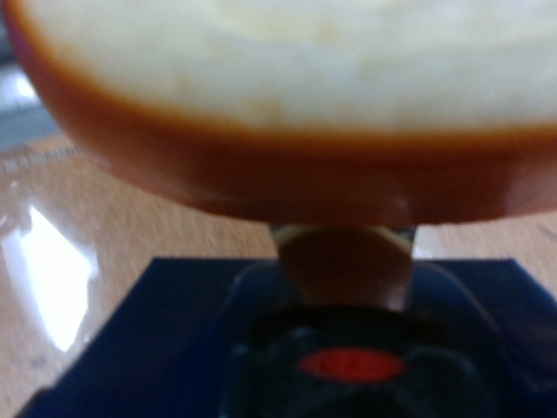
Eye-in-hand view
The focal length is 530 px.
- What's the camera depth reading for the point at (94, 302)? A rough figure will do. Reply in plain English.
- Roughly 22 cm.
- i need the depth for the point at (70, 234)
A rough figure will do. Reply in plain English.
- It's 22 cm away.
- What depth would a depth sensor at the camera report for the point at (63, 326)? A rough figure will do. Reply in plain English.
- I'd estimate 22 cm.
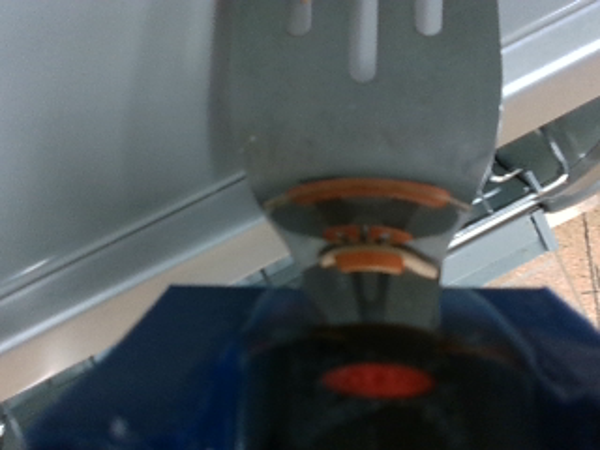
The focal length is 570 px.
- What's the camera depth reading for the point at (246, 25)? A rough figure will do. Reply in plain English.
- Roughly 10 cm.
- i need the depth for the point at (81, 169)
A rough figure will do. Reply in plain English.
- It's 11 cm away.
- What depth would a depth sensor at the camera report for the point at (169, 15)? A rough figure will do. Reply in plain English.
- I'd estimate 11 cm.
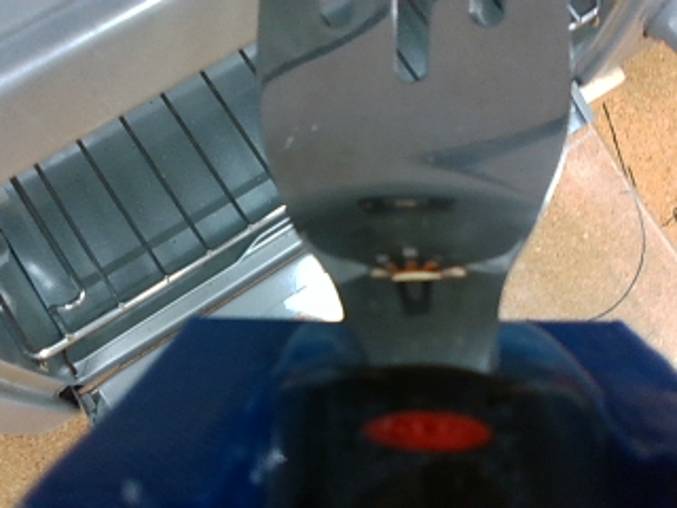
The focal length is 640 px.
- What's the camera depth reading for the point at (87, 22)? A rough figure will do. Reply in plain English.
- Roughly 14 cm.
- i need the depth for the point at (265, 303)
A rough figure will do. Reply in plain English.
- It's 30 cm away.
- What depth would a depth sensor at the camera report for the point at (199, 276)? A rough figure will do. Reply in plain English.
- I'd estimate 28 cm.
